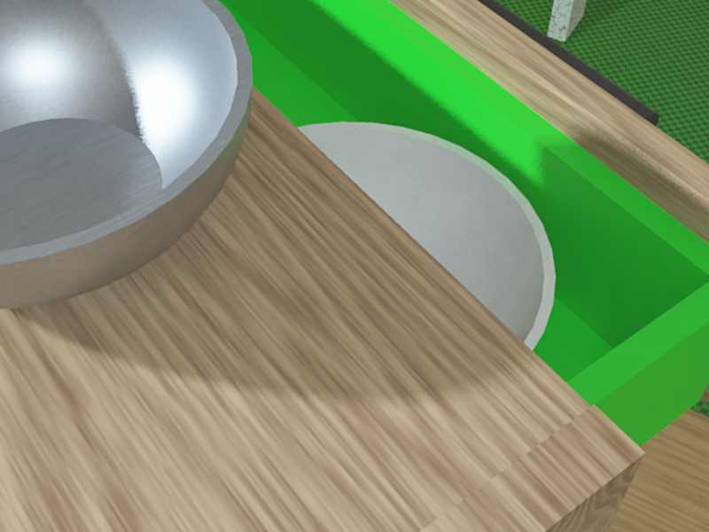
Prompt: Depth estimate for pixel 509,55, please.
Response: 27.6 cm

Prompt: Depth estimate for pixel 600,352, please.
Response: 28.5 cm

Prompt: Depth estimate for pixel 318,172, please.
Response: 22.3 cm

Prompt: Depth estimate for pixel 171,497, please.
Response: 17.0 cm

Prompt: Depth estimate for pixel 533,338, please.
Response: 24.7 cm

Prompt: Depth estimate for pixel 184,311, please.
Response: 19.6 cm

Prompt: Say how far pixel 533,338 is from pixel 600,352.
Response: 4.7 cm

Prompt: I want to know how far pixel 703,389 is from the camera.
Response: 27.1 cm

